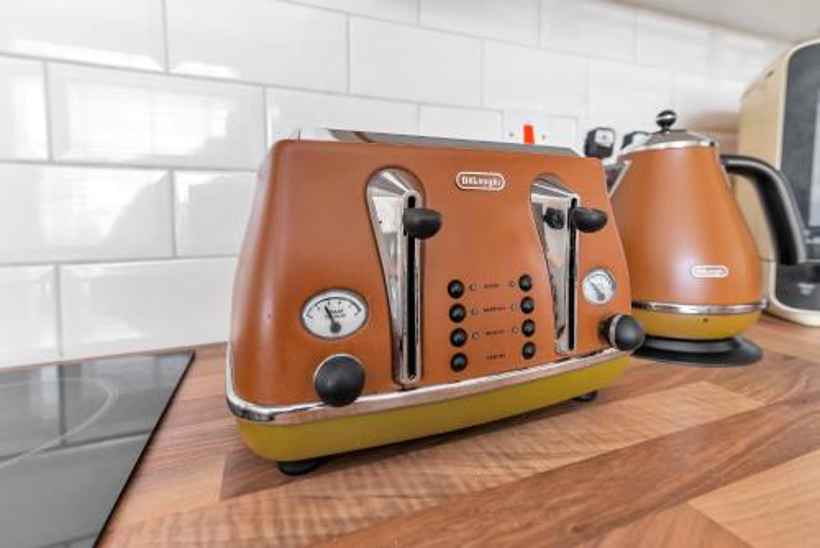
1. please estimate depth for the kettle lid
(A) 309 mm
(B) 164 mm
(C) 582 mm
(C)
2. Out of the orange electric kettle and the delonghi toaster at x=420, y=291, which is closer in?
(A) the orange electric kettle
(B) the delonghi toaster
(B)
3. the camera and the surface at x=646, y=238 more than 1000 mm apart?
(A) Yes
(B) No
(B)
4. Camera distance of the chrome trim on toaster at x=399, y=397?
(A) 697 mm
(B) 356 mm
(B)
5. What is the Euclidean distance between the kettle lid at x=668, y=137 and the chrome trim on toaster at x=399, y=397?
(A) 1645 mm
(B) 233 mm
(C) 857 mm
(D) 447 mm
(D)
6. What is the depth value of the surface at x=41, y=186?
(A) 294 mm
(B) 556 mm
(B)
